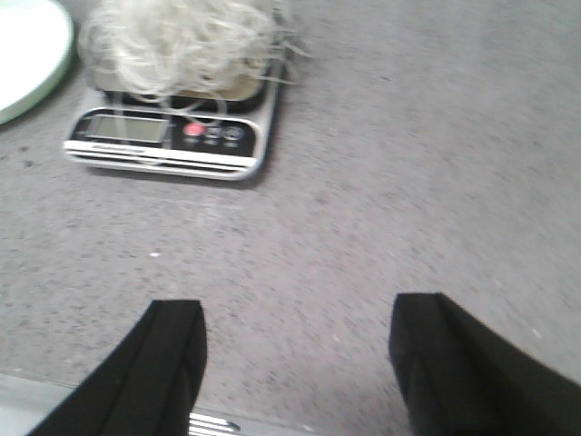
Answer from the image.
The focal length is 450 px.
I'd like the distance from the camera to the small display seen at (105, 126).
=> It's 0.336 metres away.
How far does the scale seen at (133, 135) lie from the point of view of this shot?
=> Depth: 0.330 metres.
Sanity check: how long is the small display seen at (105, 126) really?
=> I'd guess 0.057 metres.
